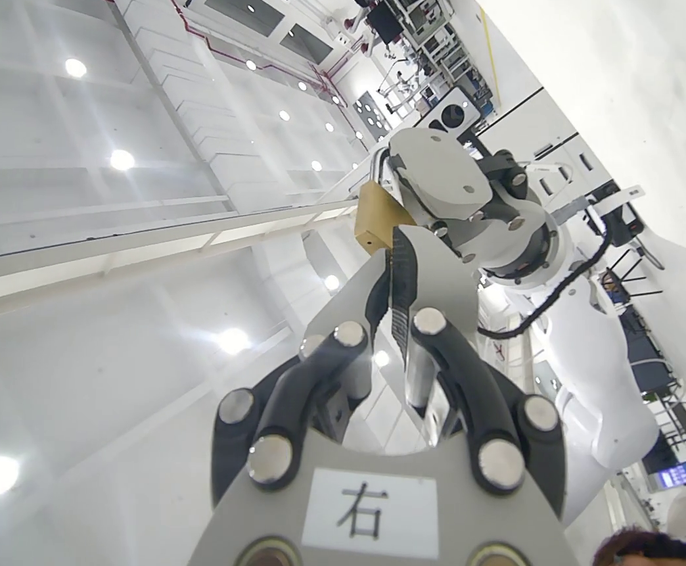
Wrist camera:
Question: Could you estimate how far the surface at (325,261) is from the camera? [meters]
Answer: It's about 4.896 m away.

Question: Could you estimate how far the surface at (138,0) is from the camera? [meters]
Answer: It's about 3.581 m away.

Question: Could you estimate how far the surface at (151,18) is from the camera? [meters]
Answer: It's about 3.668 m away.

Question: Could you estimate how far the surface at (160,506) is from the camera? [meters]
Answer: It's about 2.458 m away.

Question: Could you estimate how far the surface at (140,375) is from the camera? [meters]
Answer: It's about 2.686 m away.

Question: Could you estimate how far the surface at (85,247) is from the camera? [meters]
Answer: It's about 2.241 m away.

